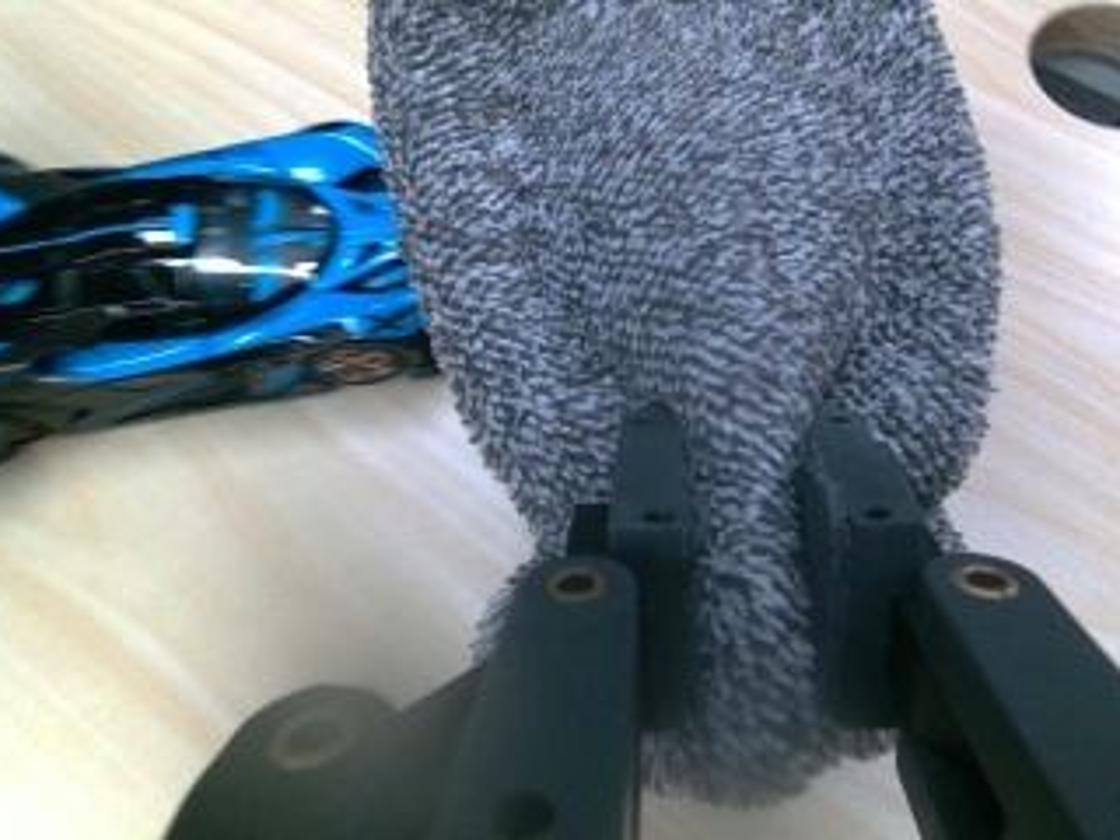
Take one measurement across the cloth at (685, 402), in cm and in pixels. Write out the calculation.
True size ≈ 7.7 cm
Edge pixels: (456, 402), (985, 402)
Apparent size = 985 - 456 = 529 px
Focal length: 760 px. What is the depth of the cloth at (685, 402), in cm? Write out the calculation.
Depth = focal length × true size / apparent size = 760 × 7.7 / 529 = 11.1 cm
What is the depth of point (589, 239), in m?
0.111
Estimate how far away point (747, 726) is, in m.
0.087
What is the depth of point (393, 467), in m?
0.189
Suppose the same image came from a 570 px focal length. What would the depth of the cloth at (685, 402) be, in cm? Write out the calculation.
Depth = focal length × true size / apparent size = 570 × 7.7 / 529 = 8.3 cm
